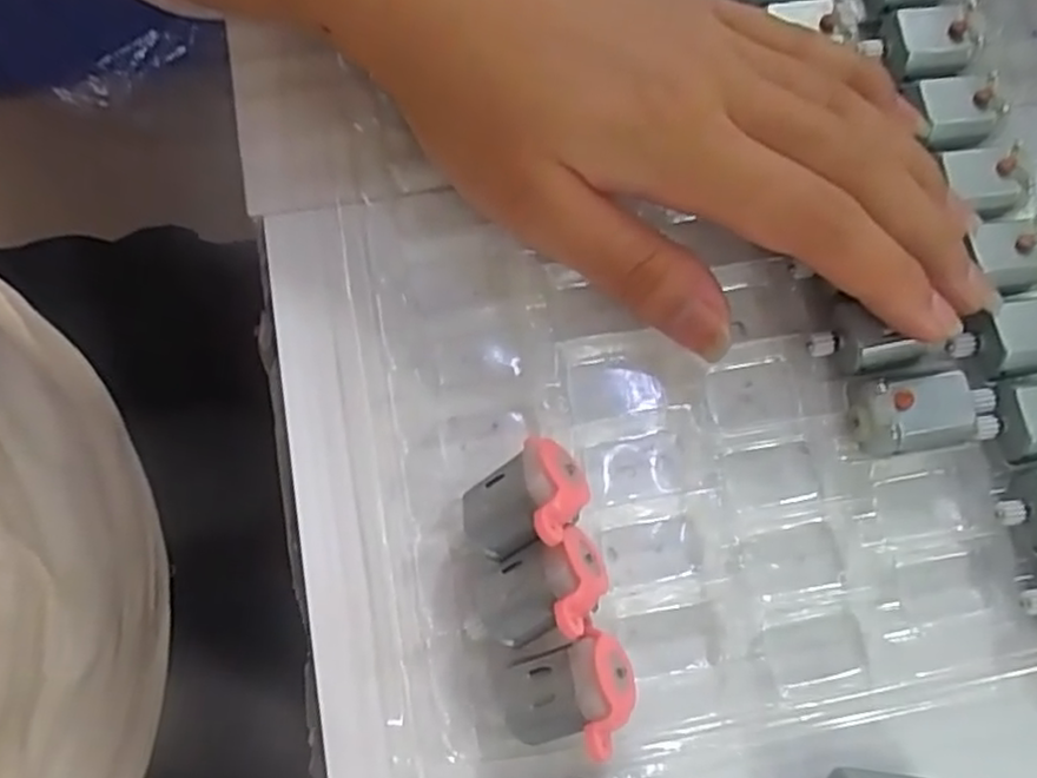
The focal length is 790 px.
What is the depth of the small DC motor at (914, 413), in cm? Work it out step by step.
Edges: (850, 422), (994, 401)
Physical size ≈ 3.7 cm
Size in pixels = sqrt((994 - 850)^2 + (422 - 401)^2) = 146 px
Distance = focal length * physical size / size in pixels = 790 * 3.7 / 146 = 20.0 cm
